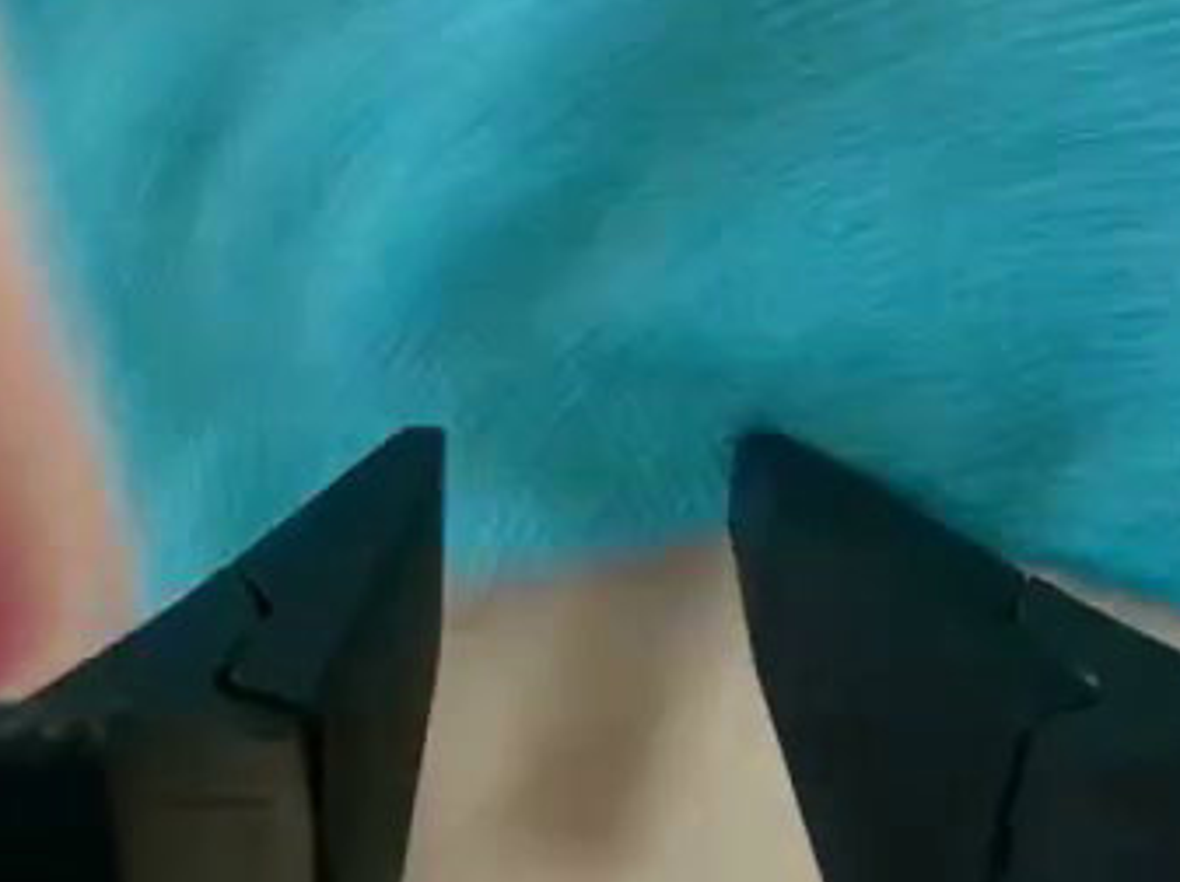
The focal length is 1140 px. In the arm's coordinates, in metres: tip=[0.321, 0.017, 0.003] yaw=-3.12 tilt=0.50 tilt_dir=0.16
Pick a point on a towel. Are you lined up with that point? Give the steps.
Towel: at (884, 50)
Going straight down, the gripper lands at: (640, 451)
Gap right in the picture ≈ 0.019 m
Gap up in the picture ≈ 0.042 m
Picture right, in the arm's axes = (cos(yaw), sin(yaw)) = (cos(-3.12), sin(-3.12)) = (-1.000, -0.022)
Picture up, in the arm's axes = (-sin(yaw), cos(yaw)) = (0.022, -1.000)
Move = gap right × picture right + gap up × picture up = 0.019 × (-1.000, -0.022) + 0.042 × (0.022, -1.000) = (-0.018, -0.042) m
New position = tip + move = (0.321, 0.017) + (-0.018, -0.042) = (0.303, -0.025) m
Length of the move = √((-0.018)² + (-0.042)²) = 0.046 m
Lined up (within 0.02 m)? 0.046 ≥ 0.02, so no
